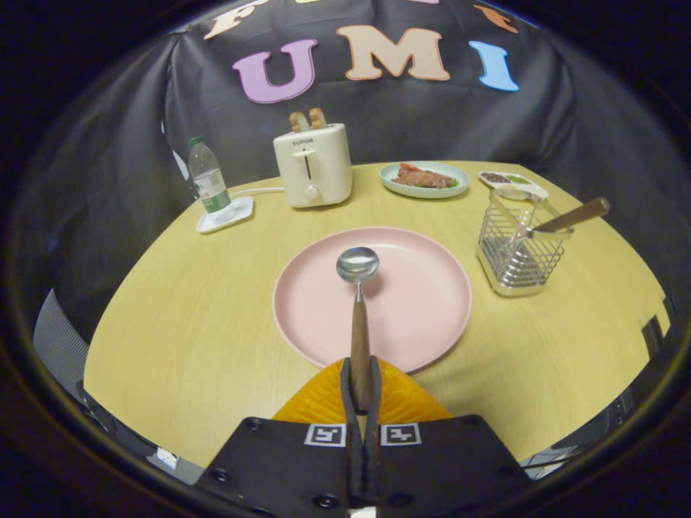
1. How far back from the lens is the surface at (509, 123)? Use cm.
~53.2 cm.
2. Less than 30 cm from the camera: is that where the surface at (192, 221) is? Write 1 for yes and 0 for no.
0
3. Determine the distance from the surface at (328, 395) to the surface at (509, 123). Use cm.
~95.5 cm.
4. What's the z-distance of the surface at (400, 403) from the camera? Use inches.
~3.4 in.
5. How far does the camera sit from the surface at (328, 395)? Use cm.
~9.6 cm.
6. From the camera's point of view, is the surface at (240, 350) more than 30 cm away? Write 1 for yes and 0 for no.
0
